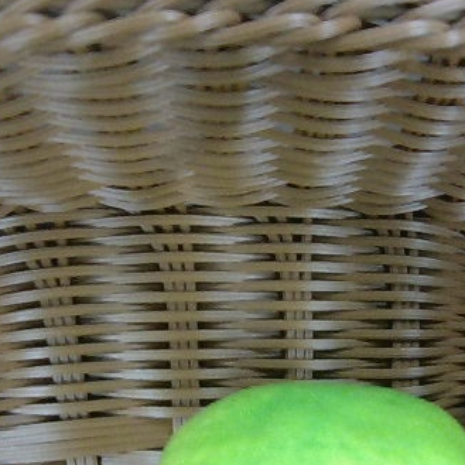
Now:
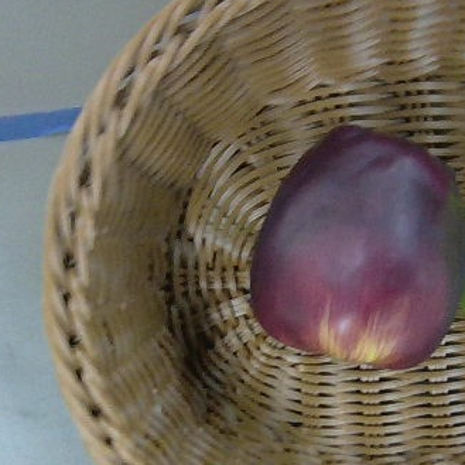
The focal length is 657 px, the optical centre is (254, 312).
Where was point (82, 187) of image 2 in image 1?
out of view
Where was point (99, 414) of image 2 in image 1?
out of view
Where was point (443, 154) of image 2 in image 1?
[209, 317]
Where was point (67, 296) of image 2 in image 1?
out of view
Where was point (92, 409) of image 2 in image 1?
out of view
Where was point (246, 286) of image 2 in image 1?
out of view
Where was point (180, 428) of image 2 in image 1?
out of view
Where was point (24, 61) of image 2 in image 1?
out of view
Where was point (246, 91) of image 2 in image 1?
out of view
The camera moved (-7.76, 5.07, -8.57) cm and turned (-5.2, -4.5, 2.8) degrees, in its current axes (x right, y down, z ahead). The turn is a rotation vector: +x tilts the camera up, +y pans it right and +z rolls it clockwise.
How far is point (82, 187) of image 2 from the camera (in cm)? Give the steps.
In image 1: out of view, so can't triangulate
Estimated depth ≈ 21.3 cm
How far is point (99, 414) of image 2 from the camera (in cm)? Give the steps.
In image 1: out of view, so can't triangulate
Estimated depth ≈ 23.0 cm
